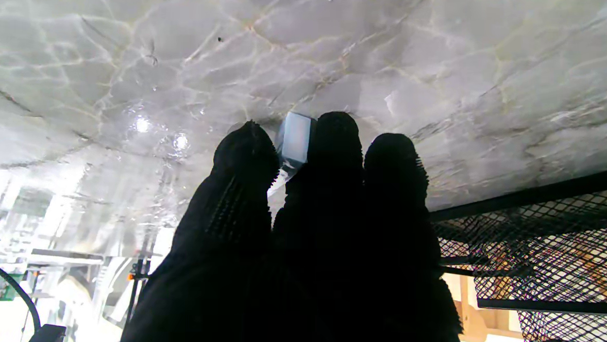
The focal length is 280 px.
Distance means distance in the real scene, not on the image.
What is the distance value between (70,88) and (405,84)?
0.401 ft

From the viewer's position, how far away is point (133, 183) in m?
0.20

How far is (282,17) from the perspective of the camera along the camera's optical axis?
7.4cm

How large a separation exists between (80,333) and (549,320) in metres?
2.17

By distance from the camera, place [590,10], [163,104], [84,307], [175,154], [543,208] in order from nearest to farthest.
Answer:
1. [590,10]
2. [163,104]
3. [175,154]
4. [543,208]
5. [84,307]

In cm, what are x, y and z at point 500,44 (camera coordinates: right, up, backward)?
(5.5, 3.5, -8.0)

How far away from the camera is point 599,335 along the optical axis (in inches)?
6.90

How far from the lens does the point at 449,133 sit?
0.403 feet

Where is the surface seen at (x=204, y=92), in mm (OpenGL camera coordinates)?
(-37, 29, -103)

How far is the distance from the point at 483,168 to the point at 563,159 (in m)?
0.03

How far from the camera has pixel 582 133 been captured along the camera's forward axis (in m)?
0.12

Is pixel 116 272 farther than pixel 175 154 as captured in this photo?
Yes

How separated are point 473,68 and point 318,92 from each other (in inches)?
1.92

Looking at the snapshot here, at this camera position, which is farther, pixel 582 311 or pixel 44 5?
pixel 582 311

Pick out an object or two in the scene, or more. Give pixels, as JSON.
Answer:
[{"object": "small pale block", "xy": [296, 137]}]

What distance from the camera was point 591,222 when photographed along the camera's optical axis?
165mm

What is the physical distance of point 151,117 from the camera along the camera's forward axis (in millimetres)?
119

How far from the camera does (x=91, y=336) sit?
140.4cm
